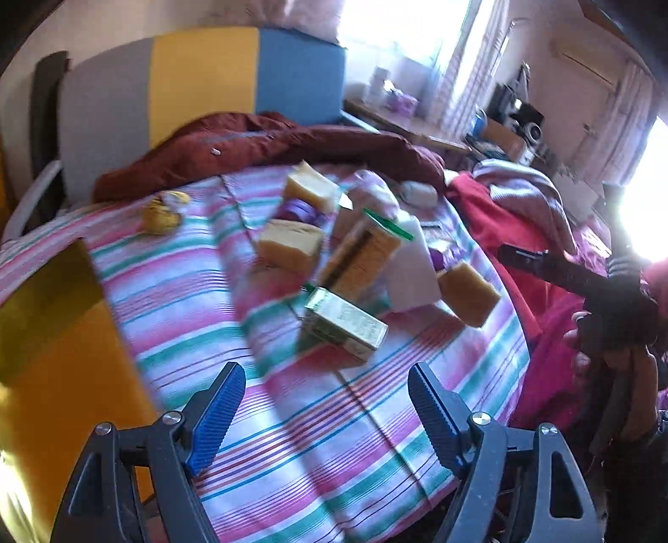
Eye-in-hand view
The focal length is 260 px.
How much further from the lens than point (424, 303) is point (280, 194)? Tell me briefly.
With point (424, 303) set to zero depth, point (280, 194) sits at 13 cm.
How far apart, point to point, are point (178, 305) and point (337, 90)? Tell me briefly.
A straight line from point (178, 305) to point (337, 90) would be 103 cm long.
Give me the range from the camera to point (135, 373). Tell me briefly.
From the lens, point (135, 373) is about 13 cm away.
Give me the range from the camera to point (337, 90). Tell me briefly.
From the viewpoint of this photo, point (337, 90) is 89 cm away.
